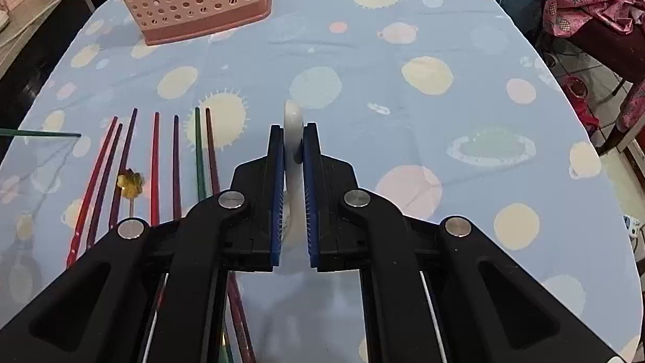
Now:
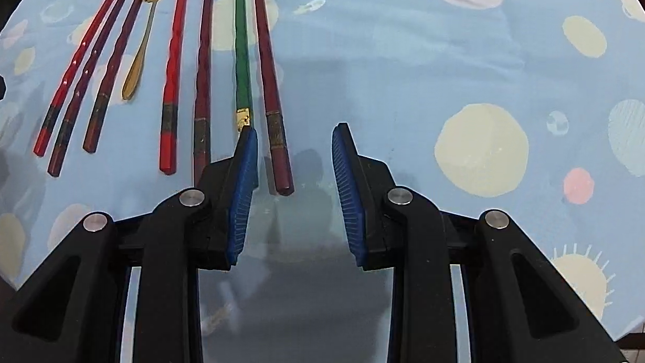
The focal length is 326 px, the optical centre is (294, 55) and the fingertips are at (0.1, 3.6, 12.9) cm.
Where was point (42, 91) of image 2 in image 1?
[50, 267]
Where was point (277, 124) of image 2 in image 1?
[243, 332]
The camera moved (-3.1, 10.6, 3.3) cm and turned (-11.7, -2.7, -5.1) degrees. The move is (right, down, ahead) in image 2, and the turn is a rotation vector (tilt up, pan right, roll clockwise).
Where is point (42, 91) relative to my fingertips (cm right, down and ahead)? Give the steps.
Same point in image 1: (50, 267)
Lens distortion: too large to triangulate
Depth ≈ 20.9 cm
Right of the camera ≈ -20.8 cm
Down from the camera ≈ 3.0 cm
From the fingertips = (right, down, depth) − fingertips = (-20.8, 3.0, 20.9) − (0.1, 3.6, 12.9) = (-20.9, -0.6, 8.0) cm
Would the fingertips close on that exact spot? no
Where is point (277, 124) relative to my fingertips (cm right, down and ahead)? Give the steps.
Same point in image 1: (243, 332)
Lens distortion: too large to triangulate
Depth ≈ 15.4 cm
Right of the camera = (x − centre x) × depth / focal length = (277 − 294) × 15.4 / 326 = -0.8 cm
Down from the camera = (y − centre y) × depth / focal length = (124 − 55) × 15.4 / 326 = 3.3 cm
From the fingertips = (right, down, depth) − fingertips = (-0.8, 3.3, 15.4) − (0.1, 3.6, 12.9) = (-0.9, -0.3, 2.5) cm
Would the fingertips close on that exact spot? no
